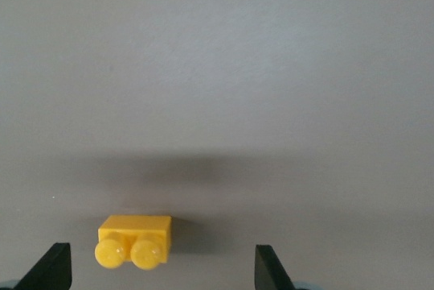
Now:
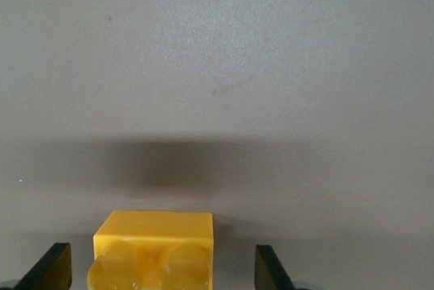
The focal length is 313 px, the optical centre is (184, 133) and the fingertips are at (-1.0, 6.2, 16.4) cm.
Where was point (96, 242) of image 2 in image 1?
[100, 232]
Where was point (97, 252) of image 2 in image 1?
[100, 238]
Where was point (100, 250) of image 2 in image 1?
[102, 237]
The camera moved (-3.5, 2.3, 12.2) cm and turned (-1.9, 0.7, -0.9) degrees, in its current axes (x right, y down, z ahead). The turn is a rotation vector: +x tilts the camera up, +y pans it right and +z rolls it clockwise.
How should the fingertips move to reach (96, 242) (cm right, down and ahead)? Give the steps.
Match in image 1: (100, 232)
Lens distortion: small
Without the rotation = (100, 232) rotated by (1.9, -0.7, 0.9) degrees = (95, 220)
Parallax in y = 220 − 242 = -22 px
Pixels from centre = 220 − 133 = 87 px
Depth = (focal length × move down − pixels from centre × move ahead) / parallax = (313 × 2.3 − 87 × 12.2) / (-22) = (719.9 − 1061.4) / (-22) = -341.5 / (-22) = 15.5 cm
Right of the camera = (x − centre x) × depth / focal length = (96 − 184) × 15.5 / 313 = -4.4 cm
Down from the camera = (y − centre y) × depth / focal length = (242 − 133) × 15.5 / 313 = 5.4 cm
From the fingertips = (right, down, depth) − fingertips = (-4.4, 5.4, 15.5) − (-1.0, 6.2, 16.4) = (-3.4, -0.8, -0.9) cm
Would the fingertips close on that exact spot? maybe
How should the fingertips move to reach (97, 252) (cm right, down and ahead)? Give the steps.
Match in image 1: (100, 238)
Lens distortion: small, but the parallax is too slight for a reliable depth
Depth ≈ 15.7 cm
Right of the camera = (x − centre x) × depth / focal length = (97 − 184) × 15.7 / 313 = -4.4 cm
Down from the camera = (y − centre y) × depth / focal length = (252 − 133) × 15.7 / 313 = 6.0 cm
From the fingertips = (right, down, depth) − fingertips = (-4.4, 6.0, 15.7) − (-1.0, 6.2, 16.4) = (-3.4, -0.2, -0.7) cm
Would the fingertips close on that exact spot? maybe
